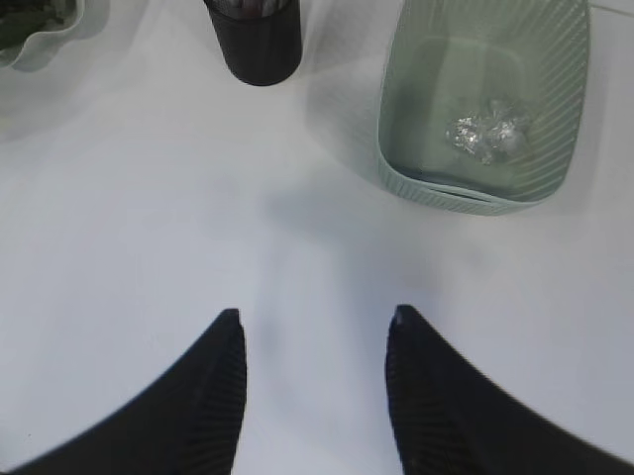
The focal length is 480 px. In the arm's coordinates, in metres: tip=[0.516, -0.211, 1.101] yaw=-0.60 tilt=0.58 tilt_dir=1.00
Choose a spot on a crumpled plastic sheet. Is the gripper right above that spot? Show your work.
Crumpled plastic sheet: at (485, 130)
Spot straight below the gripper: (315, 300)
Gap right in the image ≈ 0.163 m
Gap up in the image ≈ 0.157 m
Image right, in the arm's axes = (cos(yaw), sin(yaw)) = (cos(-0.60), sin(-0.60)) = (0.825, -0.565)
Image up, in the arm's axes = (-sin(yaw), cos(yaw)) = (0.565, 0.825)
Move = gap right * image right + gap up * image up = 0.163 * (0.825, -0.565) + 0.157 * (0.565, 0.825) = (0.223, 0.037) m
New position = tip + move = (0.516, -0.211) + (0.223, 0.037) = (0.739, -0.174) m
Distance to move = sqrt(0.223^2 + 0.037^2) = 0.226 m
Lined up (within 0.02 m)? 0.226 >= 0.02, so no
